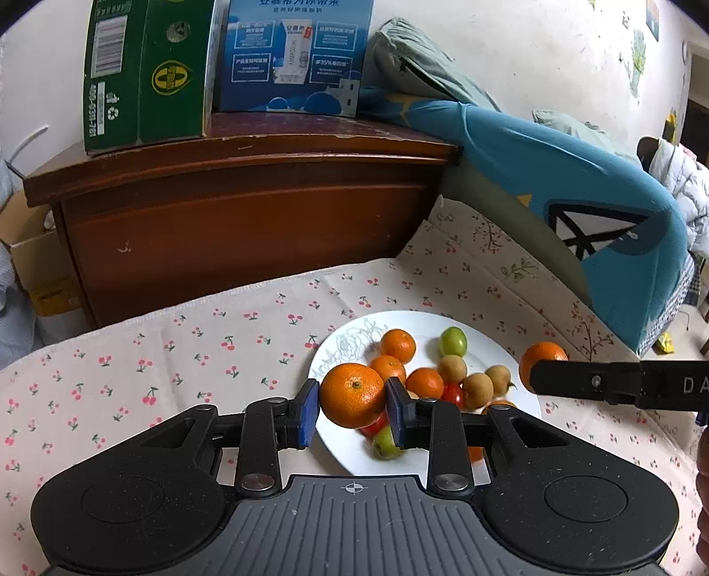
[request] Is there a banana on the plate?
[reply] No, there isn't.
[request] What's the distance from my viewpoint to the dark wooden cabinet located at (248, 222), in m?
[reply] 0.324 metres from the camera.
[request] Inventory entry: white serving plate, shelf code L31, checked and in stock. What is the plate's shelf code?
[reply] The plate's shelf code is L31.
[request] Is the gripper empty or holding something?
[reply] Holding something
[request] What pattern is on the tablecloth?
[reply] Floral
